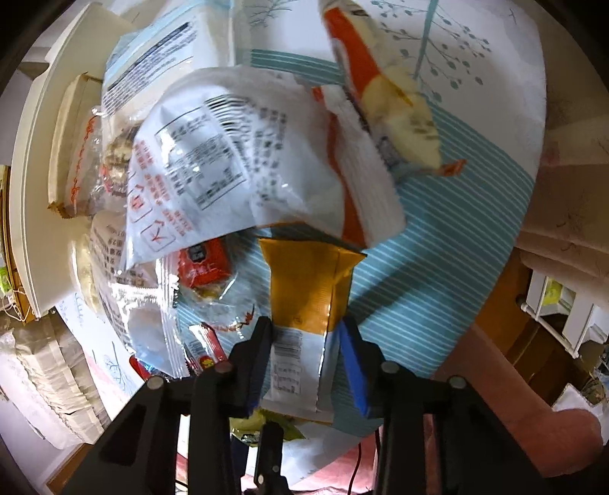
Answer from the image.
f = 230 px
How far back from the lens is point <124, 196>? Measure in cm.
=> 10.7 centimetres
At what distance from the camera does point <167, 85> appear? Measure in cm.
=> 9.3 centimetres
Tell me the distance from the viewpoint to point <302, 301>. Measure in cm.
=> 11.8 centimetres
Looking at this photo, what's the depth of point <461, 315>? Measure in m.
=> 0.125 metres
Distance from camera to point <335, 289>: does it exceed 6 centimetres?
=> Yes
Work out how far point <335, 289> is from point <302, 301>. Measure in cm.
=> 1.8 centimetres
